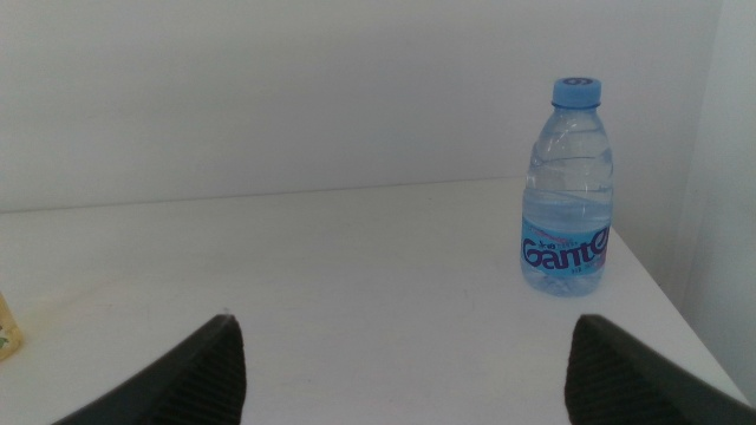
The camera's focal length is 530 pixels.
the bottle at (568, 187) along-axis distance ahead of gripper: 263 millimetres
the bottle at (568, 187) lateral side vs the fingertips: right
